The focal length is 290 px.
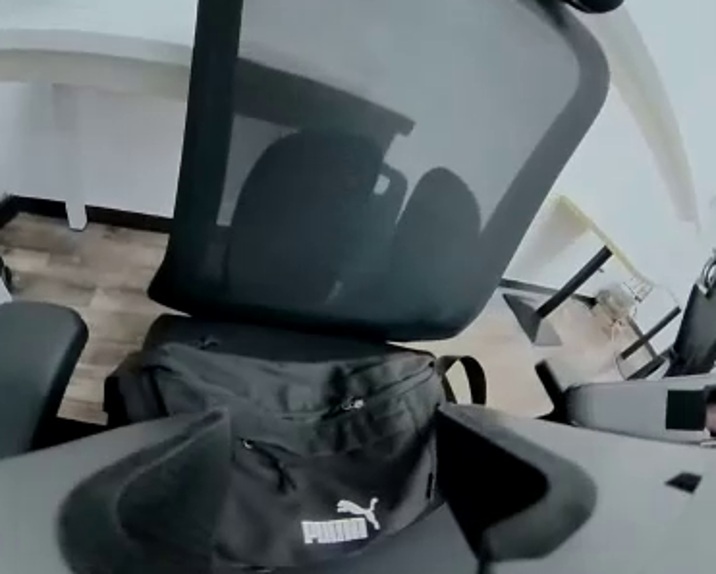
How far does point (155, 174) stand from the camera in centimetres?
75.3

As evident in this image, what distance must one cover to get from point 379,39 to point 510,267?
169.8 cm

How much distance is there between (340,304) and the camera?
395mm

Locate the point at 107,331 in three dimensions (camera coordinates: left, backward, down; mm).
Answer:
(660, -609, 129)

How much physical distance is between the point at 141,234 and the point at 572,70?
119.4cm

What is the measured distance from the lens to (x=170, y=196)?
82.0cm

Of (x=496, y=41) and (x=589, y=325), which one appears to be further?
(x=589, y=325)

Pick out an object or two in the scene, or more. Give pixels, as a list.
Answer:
- bag (271, 377)

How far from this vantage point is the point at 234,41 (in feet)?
0.633

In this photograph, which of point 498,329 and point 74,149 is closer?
point 74,149

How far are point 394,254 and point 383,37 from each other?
0.802 feet

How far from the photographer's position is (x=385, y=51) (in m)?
0.235

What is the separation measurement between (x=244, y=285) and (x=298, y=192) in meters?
0.137

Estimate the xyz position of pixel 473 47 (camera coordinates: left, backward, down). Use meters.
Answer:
(-0.135, -0.255, -0.261)

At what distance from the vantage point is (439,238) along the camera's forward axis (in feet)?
1.221

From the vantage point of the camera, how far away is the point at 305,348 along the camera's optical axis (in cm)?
38.8

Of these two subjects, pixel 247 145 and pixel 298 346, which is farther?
pixel 298 346

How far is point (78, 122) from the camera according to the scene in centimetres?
54.5
